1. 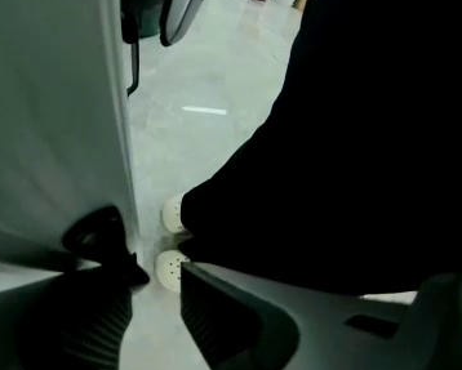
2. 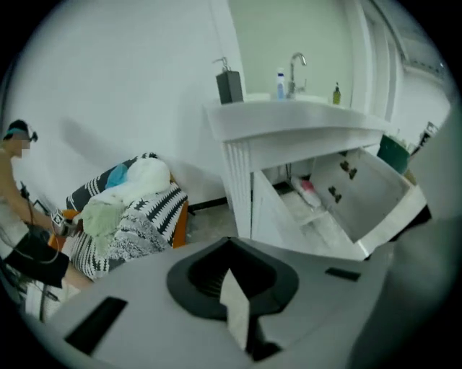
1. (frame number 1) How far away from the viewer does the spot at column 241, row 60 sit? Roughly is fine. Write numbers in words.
One hundred twenty-nine centimetres
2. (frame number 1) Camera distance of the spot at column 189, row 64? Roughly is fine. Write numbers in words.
One hundred six centimetres
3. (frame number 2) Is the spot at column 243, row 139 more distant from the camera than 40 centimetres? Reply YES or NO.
NO
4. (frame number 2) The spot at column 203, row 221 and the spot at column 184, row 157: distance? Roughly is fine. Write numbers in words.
Fifty-seven centimetres
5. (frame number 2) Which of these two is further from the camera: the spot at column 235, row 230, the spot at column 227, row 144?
The spot at column 235, row 230
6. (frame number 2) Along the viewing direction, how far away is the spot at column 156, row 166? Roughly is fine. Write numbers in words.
Forty-nine centimetres
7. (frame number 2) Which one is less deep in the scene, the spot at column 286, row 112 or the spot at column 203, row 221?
The spot at column 286, row 112
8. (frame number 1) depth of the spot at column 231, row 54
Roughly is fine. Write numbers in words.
One hundred twenty-eight centimetres
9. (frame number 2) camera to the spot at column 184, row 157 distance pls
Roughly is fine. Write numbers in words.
Sixty-nine centimetres
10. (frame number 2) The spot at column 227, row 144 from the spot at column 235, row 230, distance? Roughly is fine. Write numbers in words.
Seventy-eight centimetres
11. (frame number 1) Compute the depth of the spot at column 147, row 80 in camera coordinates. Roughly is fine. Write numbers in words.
Eighty-nine centimetres
